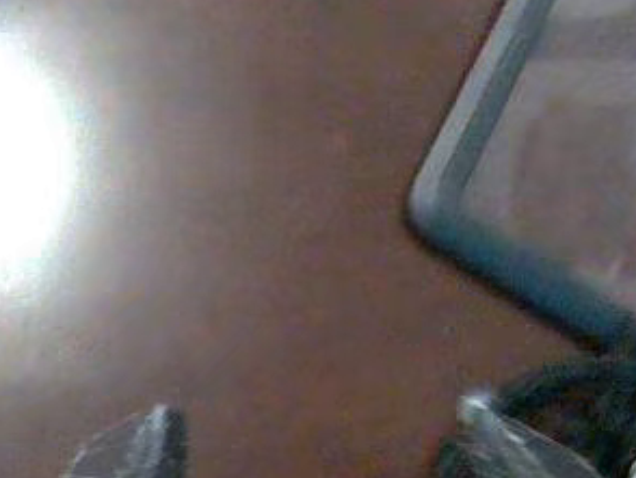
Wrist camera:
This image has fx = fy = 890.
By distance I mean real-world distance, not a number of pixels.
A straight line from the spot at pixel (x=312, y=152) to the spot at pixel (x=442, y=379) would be 0.042 m long.
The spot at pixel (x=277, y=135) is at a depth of 0.148 m.
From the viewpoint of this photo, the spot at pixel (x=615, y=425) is 0.139 m away.
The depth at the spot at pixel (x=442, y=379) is 0.138 m.
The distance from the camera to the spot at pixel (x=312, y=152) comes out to 0.149 m.
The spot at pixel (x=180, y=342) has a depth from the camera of 0.126 m.
